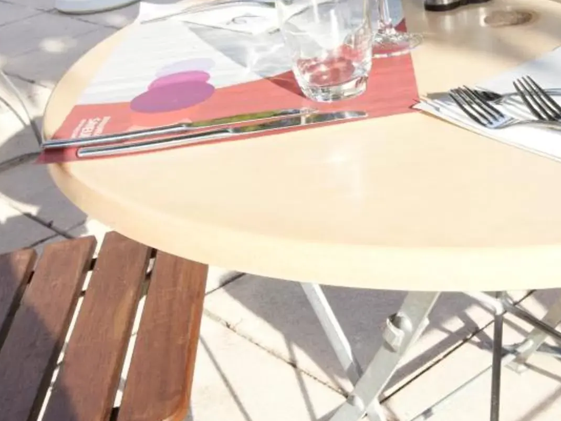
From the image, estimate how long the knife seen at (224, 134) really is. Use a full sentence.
Along its longest axis, the knife seen at (224, 134) measures 19.7 centimetres.
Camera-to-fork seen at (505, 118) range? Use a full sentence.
The picture puts the fork seen at (505, 118) at a depth of 70.2 centimetres.
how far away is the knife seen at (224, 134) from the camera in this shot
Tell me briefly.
The depth of the knife seen at (224, 134) is 72.6 centimetres.
